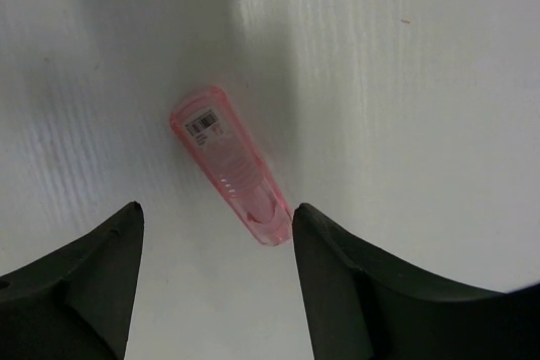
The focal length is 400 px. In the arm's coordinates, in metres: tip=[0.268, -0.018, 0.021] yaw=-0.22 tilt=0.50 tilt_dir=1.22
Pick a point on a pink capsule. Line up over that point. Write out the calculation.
Pink capsule: pixel (205, 122)
Where the gripper would land: (213, 182)
Gap right in the image ≈ -0.003 m
Gap up in the image ≈ 0.028 m
Image right, in the arm's axes = (cos(yaw), sin(yaw)) = (cos(-0.22), sin(-0.22)) = (0.976, -0.218)
Image up, in the arm's axes = (-sin(yaw), cos(yaw)) = (0.218, 0.976)
Move = gap right × image right + gap up × image up = -0.003 × (0.976, -0.218) + 0.028 × (0.218, 0.976) = (0.003, 0.028) m
New position = tip + move = (0.268, -0.018) + (0.003, 0.028) = (0.271, 0.010) m
Length of the move = √(0.003² + 0.028²) = 0.028 m
Lined up to begin with (within 0.02 m)? 0.028 ≥ 0.02, so no
